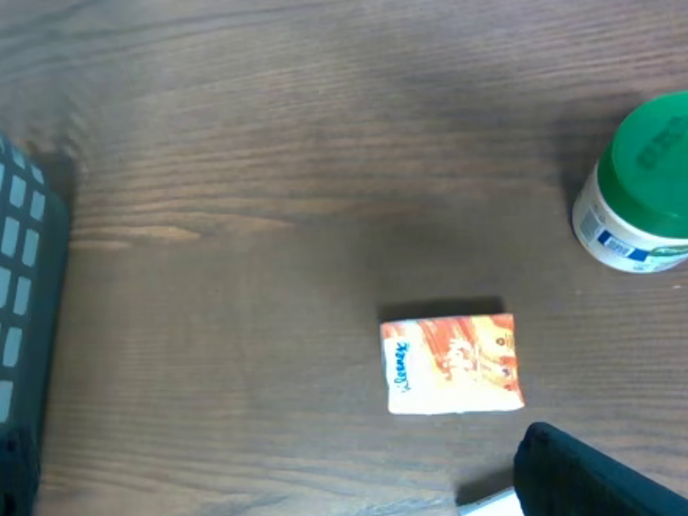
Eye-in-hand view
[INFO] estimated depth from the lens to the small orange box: 279 mm
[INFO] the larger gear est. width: not found
